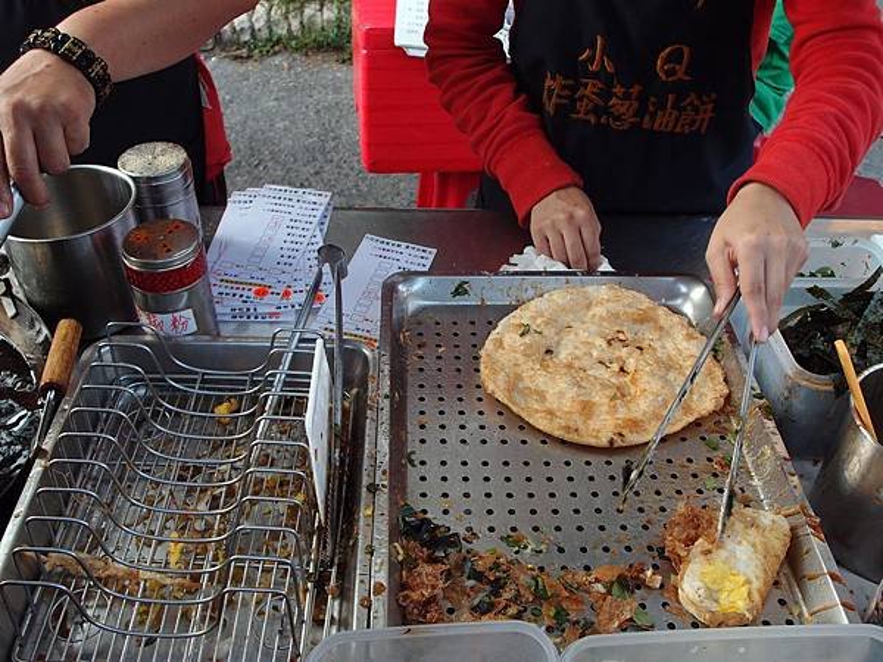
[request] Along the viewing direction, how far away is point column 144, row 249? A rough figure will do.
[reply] 1.04 m from the camera.
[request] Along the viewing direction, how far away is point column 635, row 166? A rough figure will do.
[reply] 1.30 m from the camera.
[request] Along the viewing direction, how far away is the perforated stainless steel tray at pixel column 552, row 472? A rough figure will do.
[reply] 0.98 m from the camera.
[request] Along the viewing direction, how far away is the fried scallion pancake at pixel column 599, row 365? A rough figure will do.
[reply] 1.07 m from the camera.
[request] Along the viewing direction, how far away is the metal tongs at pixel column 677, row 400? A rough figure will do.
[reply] 0.96 m from the camera.
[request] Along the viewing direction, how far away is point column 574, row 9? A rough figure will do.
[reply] 1.21 m from the camera.
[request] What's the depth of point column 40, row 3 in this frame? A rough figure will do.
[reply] It's 1.23 m away.
